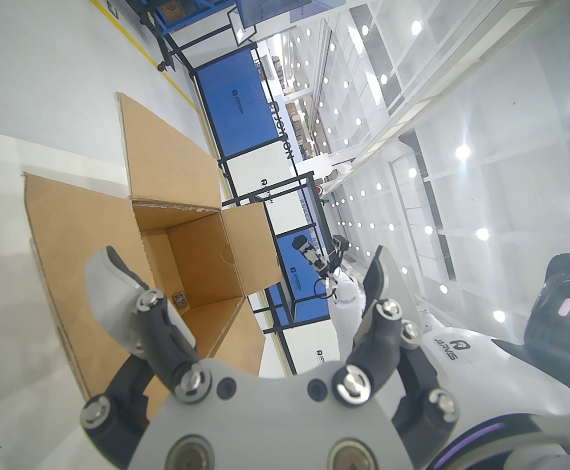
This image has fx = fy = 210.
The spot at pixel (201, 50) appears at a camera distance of 2909 mm.
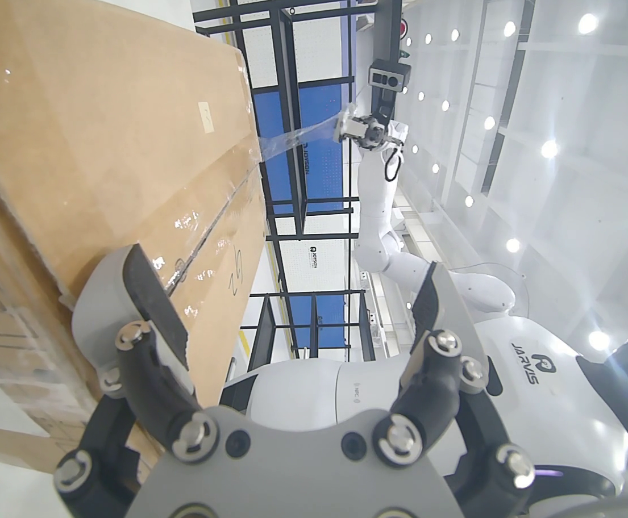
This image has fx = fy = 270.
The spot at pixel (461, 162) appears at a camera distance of 4923 mm.
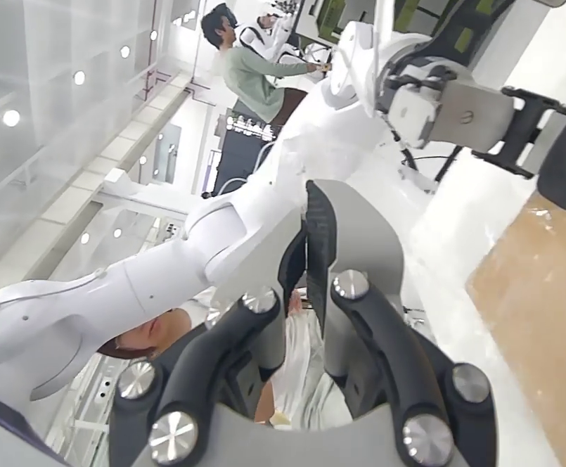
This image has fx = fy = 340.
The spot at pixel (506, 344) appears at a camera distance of 219 mm.
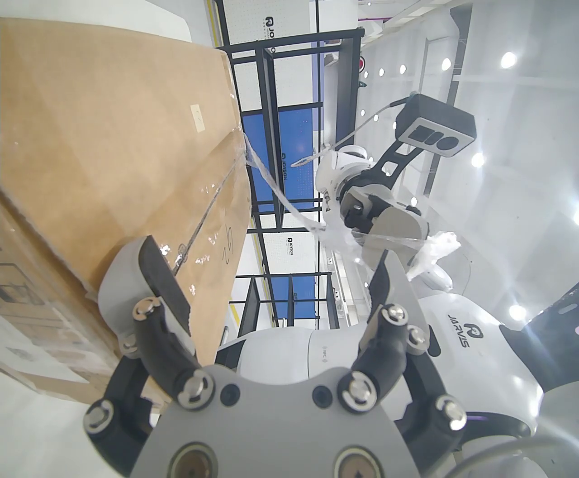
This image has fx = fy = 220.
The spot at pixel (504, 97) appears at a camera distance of 2779 mm.
